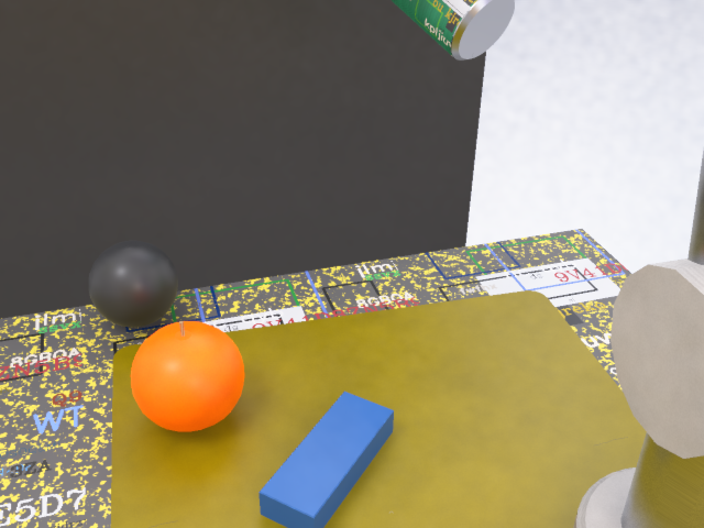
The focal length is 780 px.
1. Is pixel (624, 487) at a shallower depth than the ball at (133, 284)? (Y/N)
Y
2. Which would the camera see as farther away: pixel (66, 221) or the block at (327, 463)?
pixel (66, 221)
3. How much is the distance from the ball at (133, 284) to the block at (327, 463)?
~206 millimeters
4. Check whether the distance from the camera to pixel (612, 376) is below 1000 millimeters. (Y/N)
Y
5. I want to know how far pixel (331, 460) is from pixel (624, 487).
~167 millimeters
